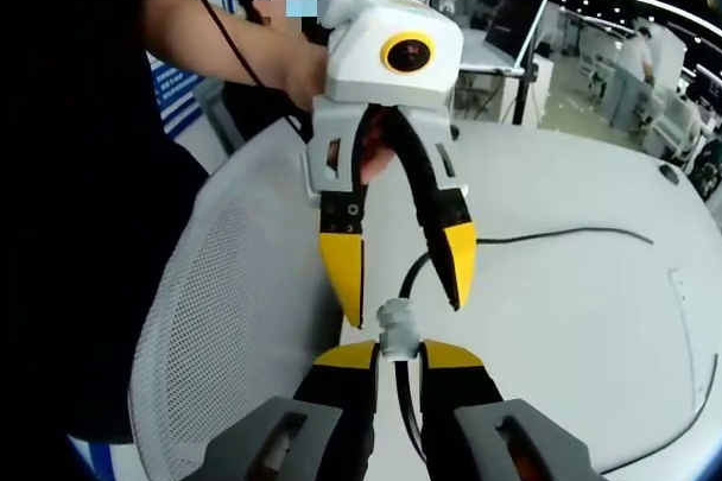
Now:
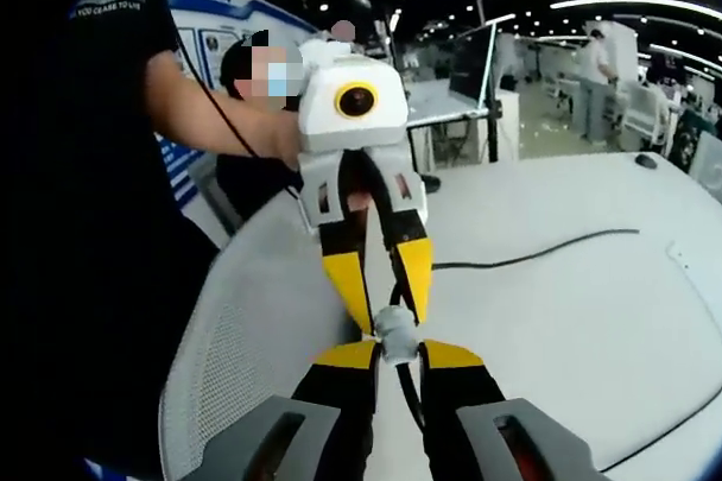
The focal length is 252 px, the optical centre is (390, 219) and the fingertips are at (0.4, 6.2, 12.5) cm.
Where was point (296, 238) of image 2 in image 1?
[292, 174]
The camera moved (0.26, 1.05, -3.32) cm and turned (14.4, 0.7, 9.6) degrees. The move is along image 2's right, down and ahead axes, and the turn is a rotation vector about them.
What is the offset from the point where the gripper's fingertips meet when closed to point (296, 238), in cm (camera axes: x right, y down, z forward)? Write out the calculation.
Match in image 1: (292, 174)
Lens distortion: too large to triangulate
Estimated depth ≈ 33.9 cm
Right of the camera ≈ -13.4 cm
Down from the camera ≈ 2.6 cm
Offset = (right, down, depth) - fingertips = (-13.4, 2.6, 33.9) - (0.4, 6.2, 12.5) = (-13.8, -3.6, 21.4) cm
Between the fingers? no
